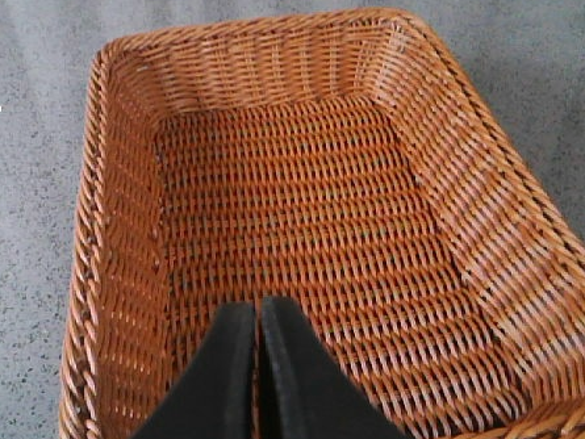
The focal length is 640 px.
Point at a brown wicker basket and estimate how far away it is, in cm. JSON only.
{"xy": [112, 154], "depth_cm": 38.5}
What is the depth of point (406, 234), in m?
0.387
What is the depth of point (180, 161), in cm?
44.1
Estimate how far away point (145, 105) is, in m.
0.468
